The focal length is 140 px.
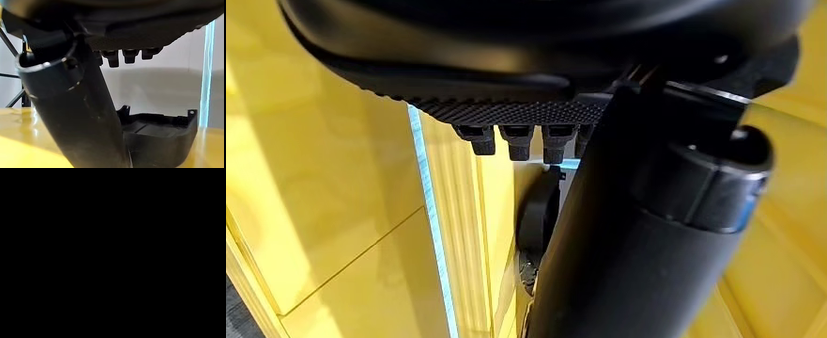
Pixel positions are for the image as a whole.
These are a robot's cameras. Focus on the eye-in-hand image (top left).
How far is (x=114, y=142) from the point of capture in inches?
2.90

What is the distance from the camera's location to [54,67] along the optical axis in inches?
2.03

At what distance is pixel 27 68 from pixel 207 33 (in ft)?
2.26

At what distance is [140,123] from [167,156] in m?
0.11

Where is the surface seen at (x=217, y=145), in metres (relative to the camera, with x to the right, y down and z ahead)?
(0.191, 0.111, 0.235)

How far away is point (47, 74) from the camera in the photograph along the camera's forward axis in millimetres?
52

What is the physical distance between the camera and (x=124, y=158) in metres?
0.08

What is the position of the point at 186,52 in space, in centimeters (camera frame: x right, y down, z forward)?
(31.6, -13.3, 60.0)

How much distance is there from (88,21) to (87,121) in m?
0.04

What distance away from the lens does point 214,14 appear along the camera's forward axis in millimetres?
52

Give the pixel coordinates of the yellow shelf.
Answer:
[24, 167]

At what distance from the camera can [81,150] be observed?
69 mm

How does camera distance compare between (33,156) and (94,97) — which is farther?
(33,156)

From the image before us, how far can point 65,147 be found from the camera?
7.0 centimetres

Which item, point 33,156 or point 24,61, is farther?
point 33,156

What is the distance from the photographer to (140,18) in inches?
2.11

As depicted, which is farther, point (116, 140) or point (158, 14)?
point (116, 140)
